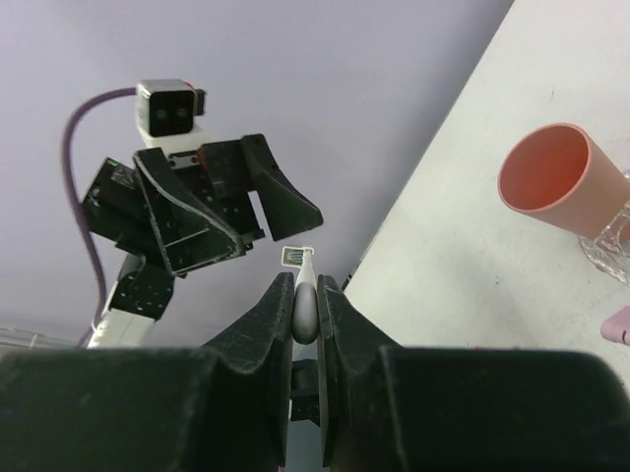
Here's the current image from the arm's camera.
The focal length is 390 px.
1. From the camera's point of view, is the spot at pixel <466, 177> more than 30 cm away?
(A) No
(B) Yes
B
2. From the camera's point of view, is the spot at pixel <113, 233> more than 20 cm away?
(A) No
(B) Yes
B
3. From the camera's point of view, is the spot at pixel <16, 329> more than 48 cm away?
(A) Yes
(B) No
A
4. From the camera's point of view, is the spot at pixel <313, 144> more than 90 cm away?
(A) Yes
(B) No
B
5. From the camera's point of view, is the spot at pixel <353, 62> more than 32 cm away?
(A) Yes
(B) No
A
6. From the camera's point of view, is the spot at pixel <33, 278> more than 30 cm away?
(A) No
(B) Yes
B
